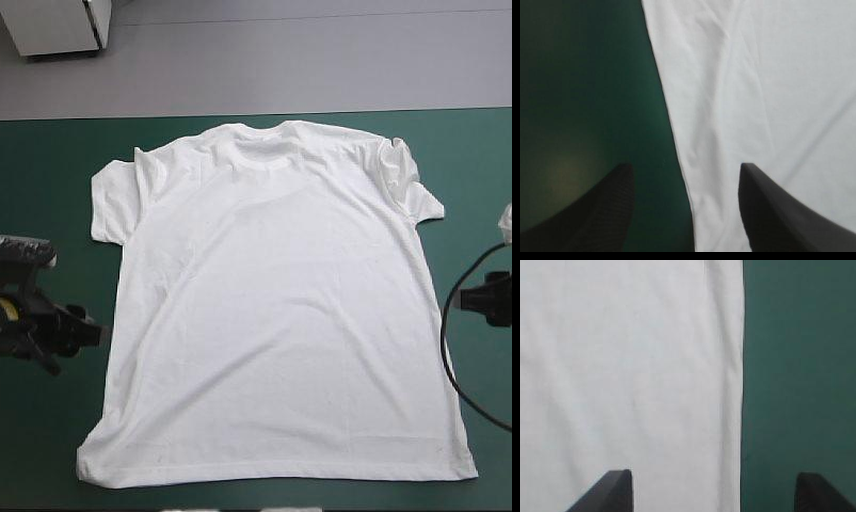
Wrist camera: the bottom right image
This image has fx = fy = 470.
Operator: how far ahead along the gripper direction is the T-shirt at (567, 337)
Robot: 25.7 cm
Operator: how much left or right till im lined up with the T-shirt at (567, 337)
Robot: 11.3 cm left
